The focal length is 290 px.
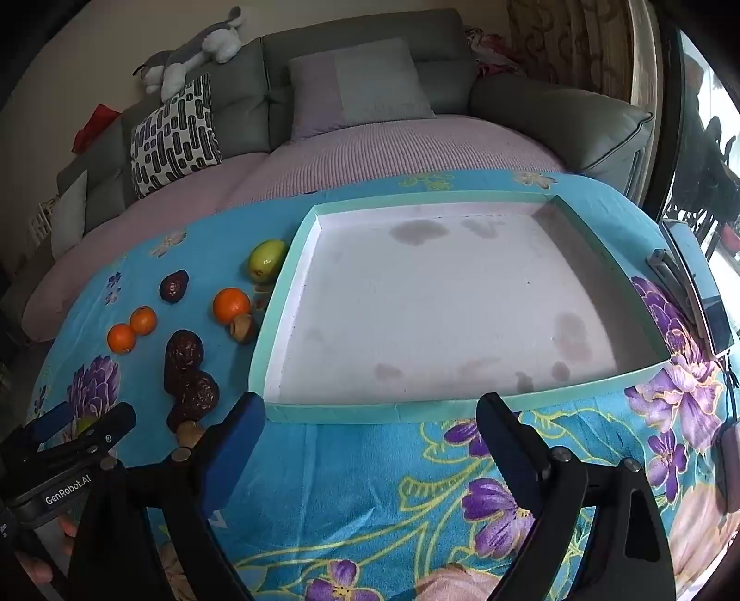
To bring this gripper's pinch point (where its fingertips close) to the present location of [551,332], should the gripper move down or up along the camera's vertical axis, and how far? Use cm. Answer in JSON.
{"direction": "up", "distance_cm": 2.6}

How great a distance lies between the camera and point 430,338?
0.196 metres

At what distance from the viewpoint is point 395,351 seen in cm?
19.4

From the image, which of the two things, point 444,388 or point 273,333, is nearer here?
point 444,388

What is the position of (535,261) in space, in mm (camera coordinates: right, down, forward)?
(157, -53, 230)

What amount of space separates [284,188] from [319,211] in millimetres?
220

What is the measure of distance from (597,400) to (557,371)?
40 mm

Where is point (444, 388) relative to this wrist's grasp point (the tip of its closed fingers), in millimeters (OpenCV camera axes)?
(47, 8, 42)

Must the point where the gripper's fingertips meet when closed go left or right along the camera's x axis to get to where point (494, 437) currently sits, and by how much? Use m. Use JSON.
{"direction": "right", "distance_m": 0.044}

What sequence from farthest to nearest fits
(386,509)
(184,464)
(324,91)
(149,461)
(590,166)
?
(324,91)
(590,166)
(149,461)
(386,509)
(184,464)

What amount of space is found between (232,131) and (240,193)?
53.6cm

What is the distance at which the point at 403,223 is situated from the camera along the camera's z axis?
0.296 meters

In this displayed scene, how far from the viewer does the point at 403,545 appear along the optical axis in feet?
0.373

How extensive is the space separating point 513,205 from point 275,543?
0.374 metres

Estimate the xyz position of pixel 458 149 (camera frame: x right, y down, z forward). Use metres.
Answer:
(0.168, -0.315, 0.442)

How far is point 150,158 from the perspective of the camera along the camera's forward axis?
63.7cm

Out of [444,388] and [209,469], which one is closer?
[209,469]

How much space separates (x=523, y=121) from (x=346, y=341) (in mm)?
718

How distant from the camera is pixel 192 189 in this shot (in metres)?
0.603

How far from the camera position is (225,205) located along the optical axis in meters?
0.487

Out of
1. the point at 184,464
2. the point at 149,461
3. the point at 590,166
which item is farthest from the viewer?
the point at 590,166

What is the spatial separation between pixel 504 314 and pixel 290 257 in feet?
0.609

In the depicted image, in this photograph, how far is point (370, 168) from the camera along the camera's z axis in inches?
17.33

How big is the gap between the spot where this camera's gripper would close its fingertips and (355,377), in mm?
57

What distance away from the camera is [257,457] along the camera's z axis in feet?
0.517

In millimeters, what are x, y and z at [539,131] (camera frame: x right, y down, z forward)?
(395, -430, 461)

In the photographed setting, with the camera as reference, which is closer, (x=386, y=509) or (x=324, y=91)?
(x=386, y=509)
